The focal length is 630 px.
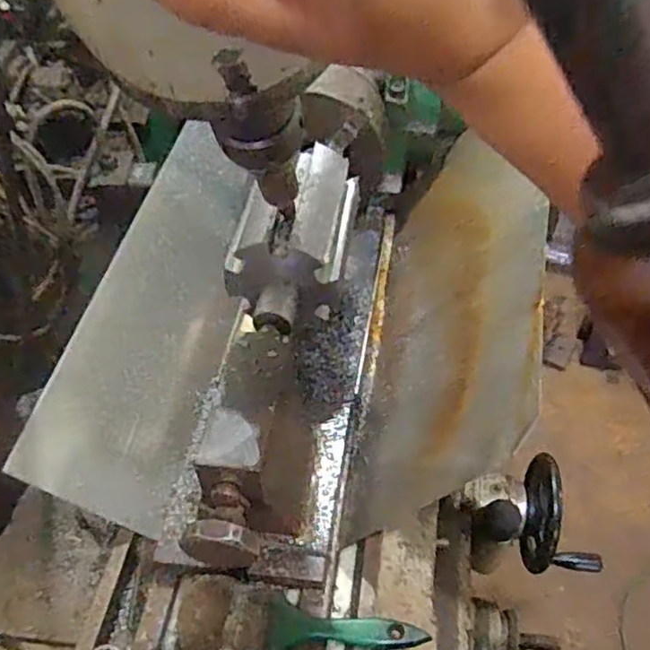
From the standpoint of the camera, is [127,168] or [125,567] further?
[127,168]

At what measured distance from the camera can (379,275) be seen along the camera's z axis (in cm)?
86.5

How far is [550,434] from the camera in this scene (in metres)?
1.819

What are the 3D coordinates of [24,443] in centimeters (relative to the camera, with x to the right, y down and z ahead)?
(-26.0, 10.6, 56.0)

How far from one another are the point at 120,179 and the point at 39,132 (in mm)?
166

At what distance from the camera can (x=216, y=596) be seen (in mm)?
519

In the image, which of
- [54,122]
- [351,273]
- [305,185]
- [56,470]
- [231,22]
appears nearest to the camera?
[231,22]

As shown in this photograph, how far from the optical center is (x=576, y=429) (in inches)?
70.63

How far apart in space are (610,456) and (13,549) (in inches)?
61.89

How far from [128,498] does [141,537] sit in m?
0.039

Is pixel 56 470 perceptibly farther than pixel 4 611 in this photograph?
No

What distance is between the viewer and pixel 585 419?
1782 mm

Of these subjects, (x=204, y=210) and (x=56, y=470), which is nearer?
(x=56, y=470)

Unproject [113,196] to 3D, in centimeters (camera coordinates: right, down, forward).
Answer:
(-45.0, -26.5, 144.7)

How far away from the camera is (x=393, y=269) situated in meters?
0.873

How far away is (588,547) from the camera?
5.769 feet

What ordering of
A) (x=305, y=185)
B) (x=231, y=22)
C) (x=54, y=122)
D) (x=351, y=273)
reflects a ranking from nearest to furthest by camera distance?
(x=231, y=22)
(x=305, y=185)
(x=351, y=273)
(x=54, y=122)

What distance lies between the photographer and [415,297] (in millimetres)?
763

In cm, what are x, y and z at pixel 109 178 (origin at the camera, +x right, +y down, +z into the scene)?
(-45.2, -30.0, 143.5)

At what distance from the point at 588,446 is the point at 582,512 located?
0.200 m

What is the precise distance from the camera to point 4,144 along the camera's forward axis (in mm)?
1247

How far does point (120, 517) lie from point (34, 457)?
9.3 cm

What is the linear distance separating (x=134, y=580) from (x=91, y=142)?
3.535 ft
